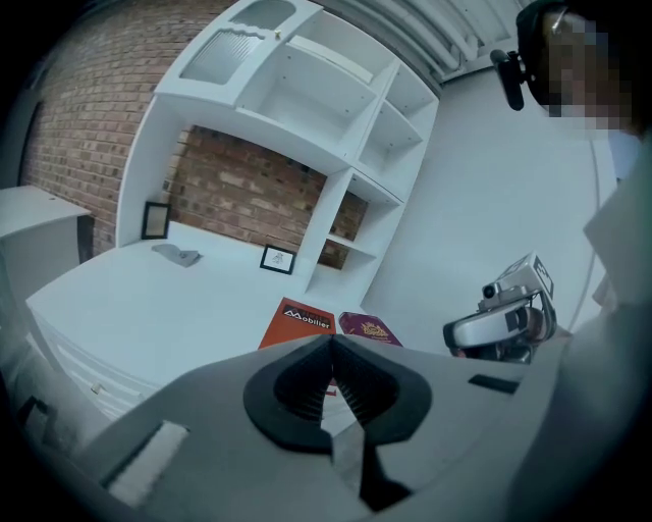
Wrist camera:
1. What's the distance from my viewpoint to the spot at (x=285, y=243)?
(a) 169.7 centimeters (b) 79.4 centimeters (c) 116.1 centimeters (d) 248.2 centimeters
b
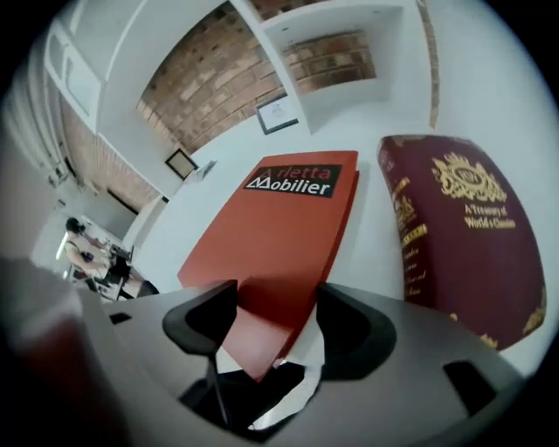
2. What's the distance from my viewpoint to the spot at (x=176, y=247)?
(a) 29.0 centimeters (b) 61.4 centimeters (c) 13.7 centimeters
a
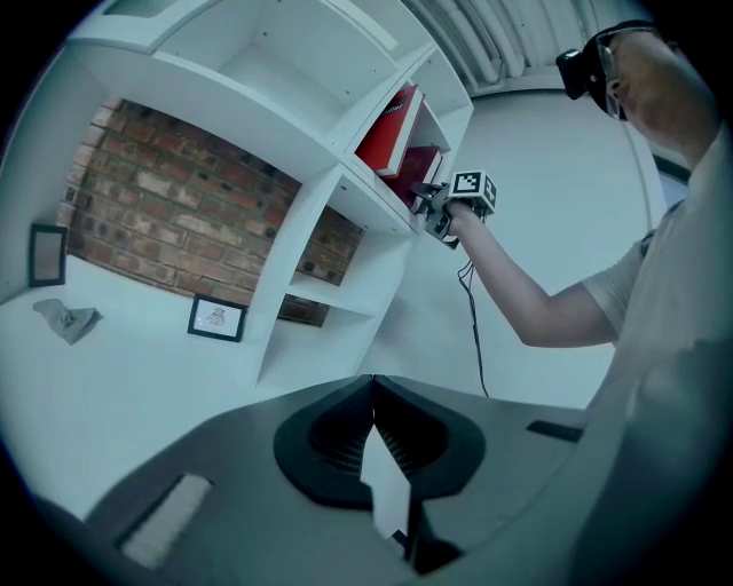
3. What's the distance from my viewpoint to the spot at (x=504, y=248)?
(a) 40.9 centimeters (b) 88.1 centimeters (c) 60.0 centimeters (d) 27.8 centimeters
c
